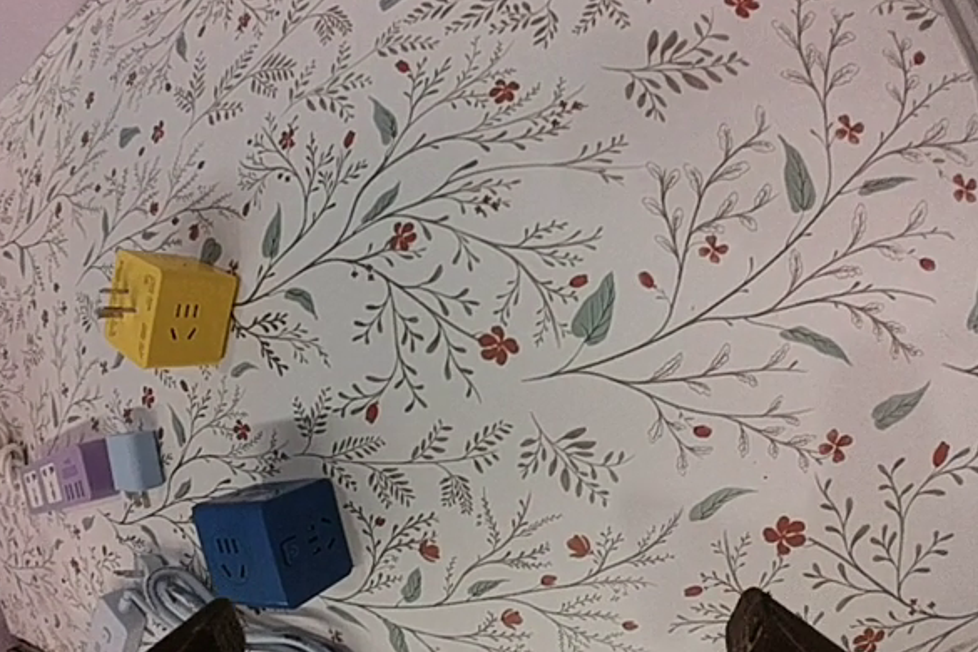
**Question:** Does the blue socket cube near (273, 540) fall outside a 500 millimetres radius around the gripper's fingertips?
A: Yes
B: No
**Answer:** B: No

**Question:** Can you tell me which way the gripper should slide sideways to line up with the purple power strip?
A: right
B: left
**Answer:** B: left

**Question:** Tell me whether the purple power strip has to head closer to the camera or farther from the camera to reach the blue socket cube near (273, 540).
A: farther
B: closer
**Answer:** B: closer

